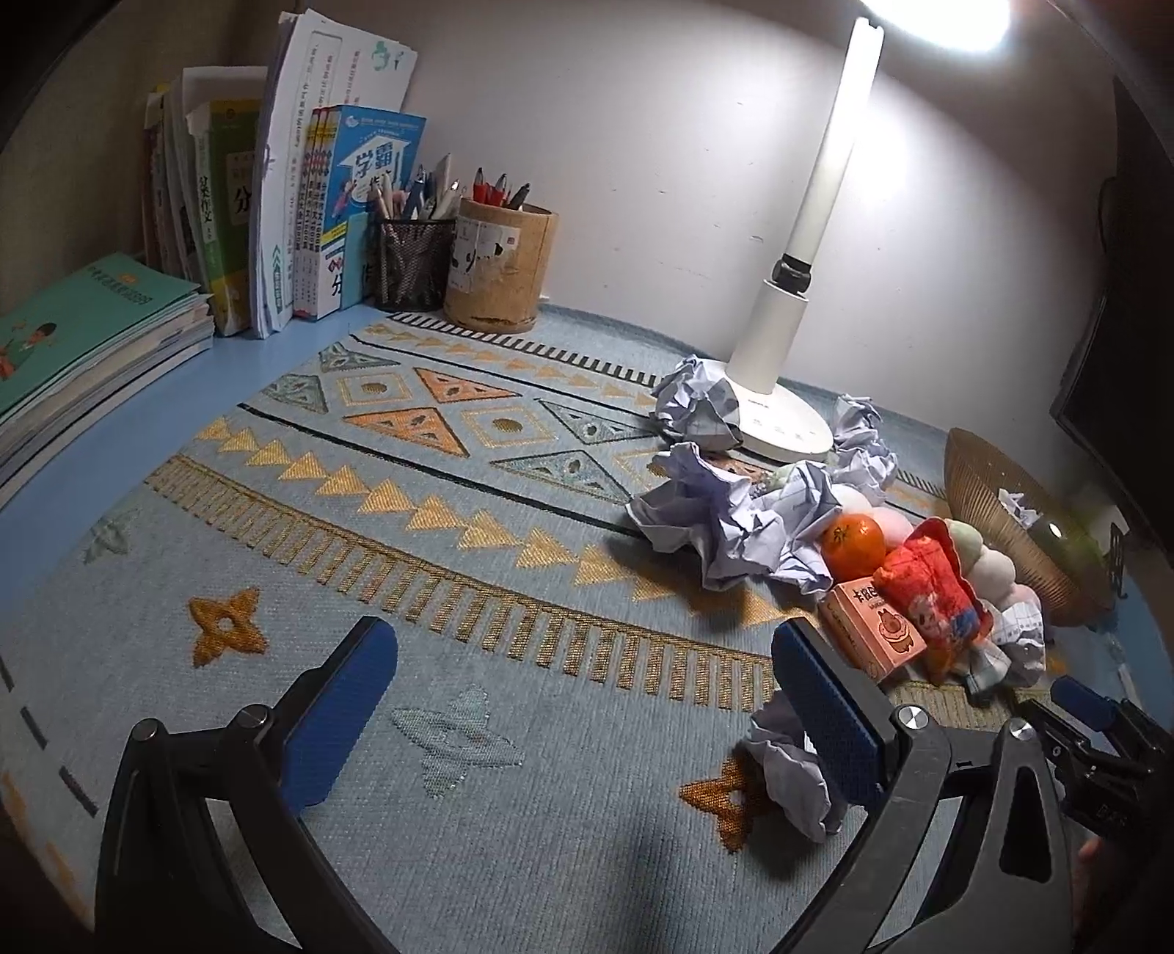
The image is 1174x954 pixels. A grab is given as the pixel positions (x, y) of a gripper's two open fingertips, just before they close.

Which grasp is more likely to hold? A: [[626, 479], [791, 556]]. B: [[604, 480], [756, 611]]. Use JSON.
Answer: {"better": "A", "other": "slips"}

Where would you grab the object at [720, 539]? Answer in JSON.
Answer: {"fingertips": [[628, 480], [790, 571]]}

